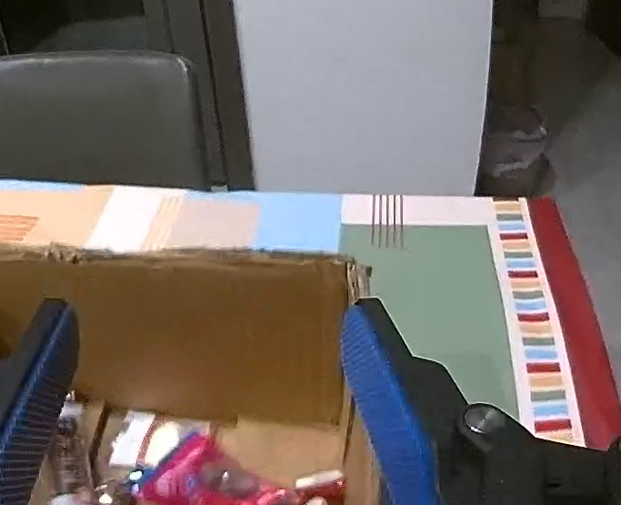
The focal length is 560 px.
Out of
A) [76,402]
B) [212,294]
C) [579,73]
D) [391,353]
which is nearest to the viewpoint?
[391,353]

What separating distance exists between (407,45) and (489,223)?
830 mm

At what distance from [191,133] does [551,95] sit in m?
2.101

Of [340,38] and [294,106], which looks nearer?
[340,38]

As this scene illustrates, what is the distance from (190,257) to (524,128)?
1497 millimetres

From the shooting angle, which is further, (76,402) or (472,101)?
(472,101)

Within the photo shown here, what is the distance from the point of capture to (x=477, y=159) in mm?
1398

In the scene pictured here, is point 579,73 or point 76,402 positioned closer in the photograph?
point 76,402

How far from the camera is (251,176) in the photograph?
1.498 meters

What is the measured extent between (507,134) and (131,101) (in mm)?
1228

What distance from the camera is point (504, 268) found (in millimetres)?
461

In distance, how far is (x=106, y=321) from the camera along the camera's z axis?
29.3cm

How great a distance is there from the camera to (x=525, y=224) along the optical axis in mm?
502

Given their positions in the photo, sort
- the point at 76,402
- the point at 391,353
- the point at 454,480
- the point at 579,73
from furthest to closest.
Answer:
1. the point at 579,73
2. the point at 76,402
3. the point at 391,353
4. the point at 454,480

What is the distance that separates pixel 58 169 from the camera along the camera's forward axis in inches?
24.70

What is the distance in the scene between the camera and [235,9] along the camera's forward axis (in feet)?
3.874

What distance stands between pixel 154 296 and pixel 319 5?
105.5 centimetres

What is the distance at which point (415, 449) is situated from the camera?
0.083 m

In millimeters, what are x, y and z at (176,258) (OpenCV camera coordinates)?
(-64, 4, 264)

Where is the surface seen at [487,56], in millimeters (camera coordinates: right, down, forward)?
(426, -433, 1207)

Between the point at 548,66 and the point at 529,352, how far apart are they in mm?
2476

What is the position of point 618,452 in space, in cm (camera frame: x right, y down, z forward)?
(5.1, 3.4, 7.8)

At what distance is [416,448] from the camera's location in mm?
82
